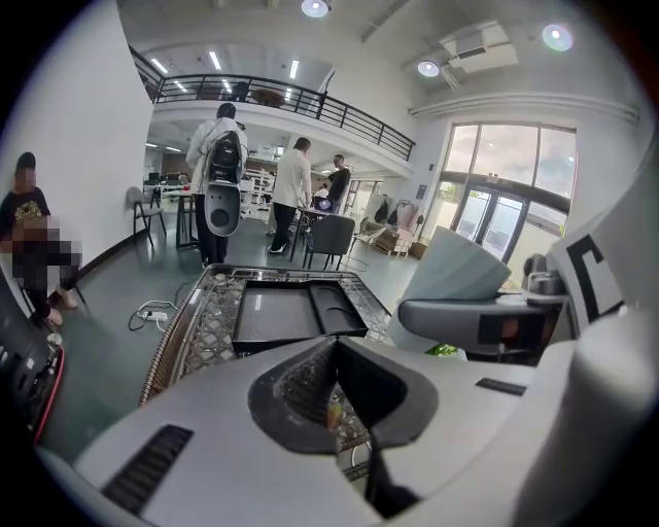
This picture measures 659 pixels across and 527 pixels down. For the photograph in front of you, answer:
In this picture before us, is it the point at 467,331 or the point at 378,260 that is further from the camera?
the point at 378,260

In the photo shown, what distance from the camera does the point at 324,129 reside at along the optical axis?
3202 millimetres

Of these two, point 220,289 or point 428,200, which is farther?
point 428,200

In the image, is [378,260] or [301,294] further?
[378,260]

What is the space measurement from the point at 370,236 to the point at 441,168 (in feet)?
12.797

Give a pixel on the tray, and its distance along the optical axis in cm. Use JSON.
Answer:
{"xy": [279, 314], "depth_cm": 37.8}

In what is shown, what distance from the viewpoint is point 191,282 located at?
3.965 ft

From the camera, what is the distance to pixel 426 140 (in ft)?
12.581

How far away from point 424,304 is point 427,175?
5507 mm

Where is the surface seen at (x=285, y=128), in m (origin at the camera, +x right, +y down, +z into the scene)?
(-1.092, -3.272, 2.979)

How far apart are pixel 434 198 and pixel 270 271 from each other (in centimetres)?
530.2

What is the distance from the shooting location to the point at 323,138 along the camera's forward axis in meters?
3.370

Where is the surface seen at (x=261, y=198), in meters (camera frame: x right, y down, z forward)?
(-2.028, -1.893, 4.100)

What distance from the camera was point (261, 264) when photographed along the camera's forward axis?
6.163 feet

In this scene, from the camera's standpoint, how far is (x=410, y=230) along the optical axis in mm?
4238

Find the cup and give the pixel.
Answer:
(458,273)

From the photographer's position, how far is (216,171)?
1002mm

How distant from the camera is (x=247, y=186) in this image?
3547mm

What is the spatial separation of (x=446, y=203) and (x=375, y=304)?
16.031 ft
